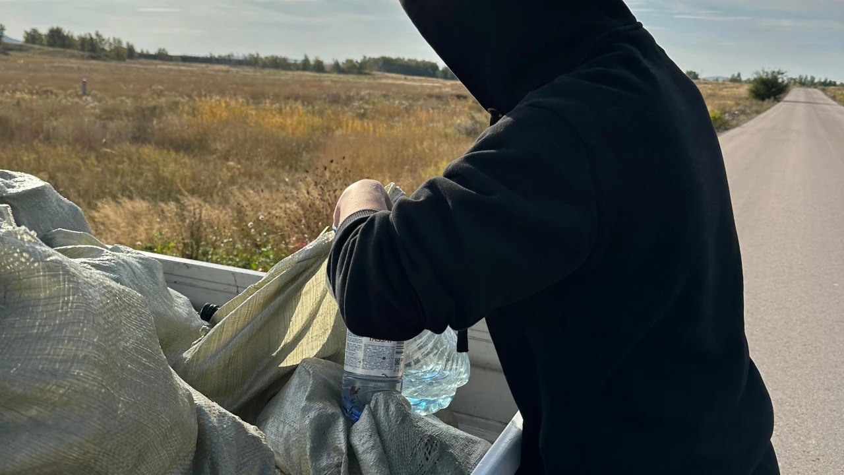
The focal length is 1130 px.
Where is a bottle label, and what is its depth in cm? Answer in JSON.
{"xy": [374, 357], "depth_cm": 178.3}
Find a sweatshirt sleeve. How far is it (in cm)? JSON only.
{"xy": [469, 233], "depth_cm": 129.8}
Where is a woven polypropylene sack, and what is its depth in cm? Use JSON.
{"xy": [370, 437], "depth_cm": 166.1}
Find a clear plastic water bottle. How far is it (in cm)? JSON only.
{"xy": [370, 371], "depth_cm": 178.7}
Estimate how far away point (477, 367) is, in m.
2.174
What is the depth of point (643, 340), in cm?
140.2
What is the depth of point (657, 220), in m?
1.356
